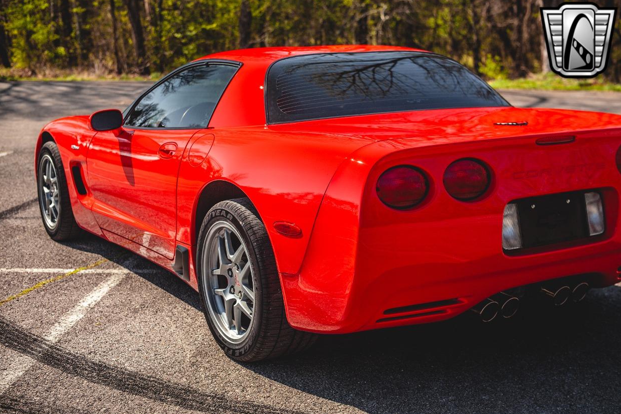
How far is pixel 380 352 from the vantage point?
310 centimetres

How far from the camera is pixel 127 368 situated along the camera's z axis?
297 cm

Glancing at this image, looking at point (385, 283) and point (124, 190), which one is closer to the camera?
point (385, 283)

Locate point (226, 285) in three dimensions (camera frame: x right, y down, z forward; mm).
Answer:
(-401, 375, 3256)

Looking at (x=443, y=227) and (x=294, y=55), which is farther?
(x=294, y=55)

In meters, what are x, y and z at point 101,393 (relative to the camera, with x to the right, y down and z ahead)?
(-0.84, 0.75, 2.74)

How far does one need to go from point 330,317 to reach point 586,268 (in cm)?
109

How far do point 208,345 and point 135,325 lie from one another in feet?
1.58

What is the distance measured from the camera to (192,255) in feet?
11.0

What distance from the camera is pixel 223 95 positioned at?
3.49 m

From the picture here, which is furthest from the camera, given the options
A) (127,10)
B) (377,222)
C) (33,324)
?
(127,10)

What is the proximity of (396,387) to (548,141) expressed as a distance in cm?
114

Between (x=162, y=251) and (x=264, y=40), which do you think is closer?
(x=162, y=251)

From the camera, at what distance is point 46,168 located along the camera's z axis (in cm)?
516

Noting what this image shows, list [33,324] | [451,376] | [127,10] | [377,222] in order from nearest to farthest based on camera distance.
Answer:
[377,222] < [451,376] < [33,324] < [127,10]

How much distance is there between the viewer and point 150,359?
10.1 feet

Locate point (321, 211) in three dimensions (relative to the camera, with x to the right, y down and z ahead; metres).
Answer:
(0.04, 0.01, 2.46)

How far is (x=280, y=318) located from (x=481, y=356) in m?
0.93

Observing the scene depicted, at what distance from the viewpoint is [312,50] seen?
375 cm

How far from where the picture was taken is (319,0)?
28.4m

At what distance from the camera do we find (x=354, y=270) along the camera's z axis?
2368 mm

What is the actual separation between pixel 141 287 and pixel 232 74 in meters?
1.43

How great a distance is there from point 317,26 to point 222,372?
90.3ft
